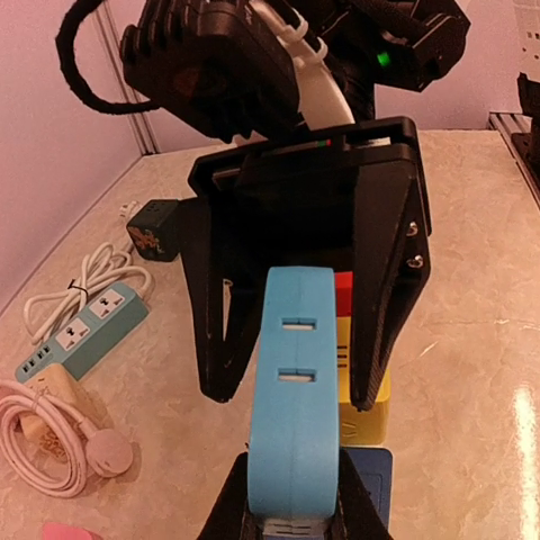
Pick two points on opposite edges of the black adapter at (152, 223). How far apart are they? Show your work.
True span ≈ 7.5 cm
Opposite edges: (152, 200), (154, 260)
Span in the image = √((154 - 152)² + (260 - 200)²) = 60 px
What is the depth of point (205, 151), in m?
0.736
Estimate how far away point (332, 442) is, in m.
0.067
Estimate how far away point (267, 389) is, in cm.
7.4
